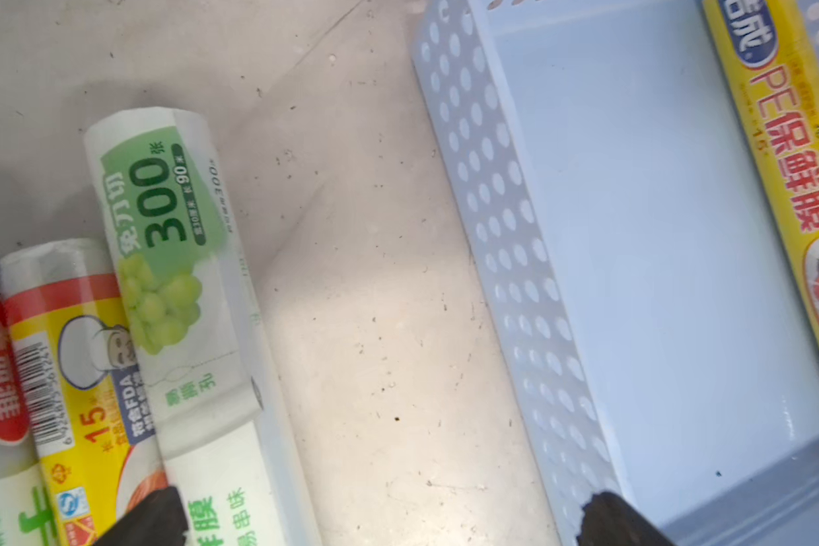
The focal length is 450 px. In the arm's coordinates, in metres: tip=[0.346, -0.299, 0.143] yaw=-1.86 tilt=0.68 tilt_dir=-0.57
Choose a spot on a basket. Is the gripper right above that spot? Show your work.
Basket: at (678, 407)
Spot straight below the gripper: (335, 426)
Offset right in the image ≈ 0.195 m
Offset up in the image ≈ 0.002 m
Image right, in the arm's axes = (cos(yaw), sin(yaw)) = (cos(-1.86), sin(-1.86)) = (-0.285, -0.958)
Image up, in the arm's axes = (-sin(yaw), cos(yaw)) = (0.958, -0.285)
Move = offset right × image right + offset up × image up = 0.195 × (-0.285, -0.958) + 0.002 × (0.958, -0.285) = (-0.054, -0.187) m
Target = tip + move = (0.346, -0.299) + (-0.054, -0.187) = (0.292, -0.486) m
Length of the move = √((-0.054)² + (-0.187)²) = 0.195 m
Lined up (within 0.02 m)? 0.195 ≥ 0.02, so no
